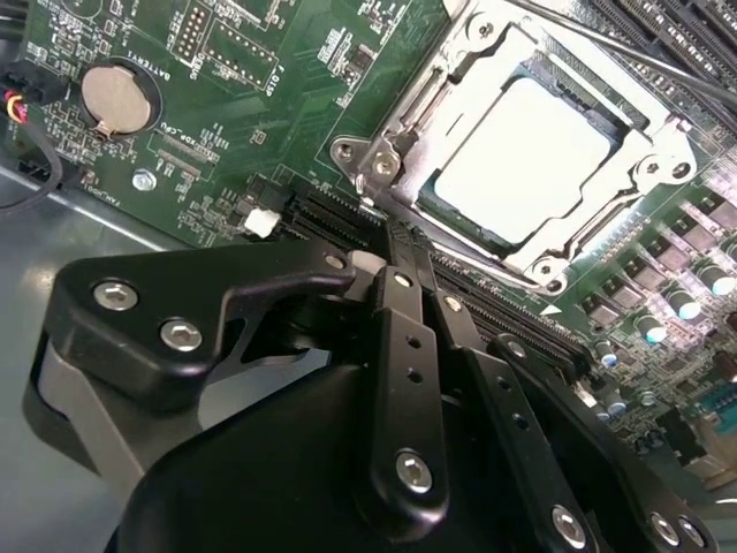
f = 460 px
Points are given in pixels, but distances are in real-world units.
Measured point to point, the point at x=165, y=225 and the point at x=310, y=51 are eight centimetres apart.
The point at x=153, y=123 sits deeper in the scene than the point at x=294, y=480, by eight centimetres.
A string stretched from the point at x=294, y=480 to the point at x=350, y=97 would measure eleven centimetres.
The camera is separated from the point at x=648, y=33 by twelve centimetres.
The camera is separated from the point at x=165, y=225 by sixteen centimetres.
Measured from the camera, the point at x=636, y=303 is eighteen centimetres away.
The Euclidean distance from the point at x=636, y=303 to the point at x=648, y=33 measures ten centimetres.
